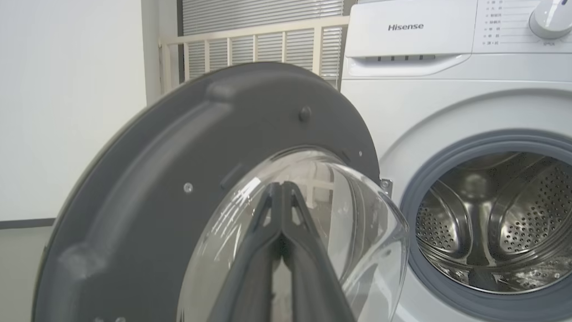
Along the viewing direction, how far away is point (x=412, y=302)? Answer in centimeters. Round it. Close to 52cm.
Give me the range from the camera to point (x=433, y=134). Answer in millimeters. Estimated at 456mm.
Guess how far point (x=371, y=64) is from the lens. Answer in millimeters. About 454mm from the camera.
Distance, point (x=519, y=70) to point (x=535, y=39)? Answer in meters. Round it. Around 0.05m, point to point.
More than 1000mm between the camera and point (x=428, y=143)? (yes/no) No.
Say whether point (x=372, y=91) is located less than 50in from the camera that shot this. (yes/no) Yes.
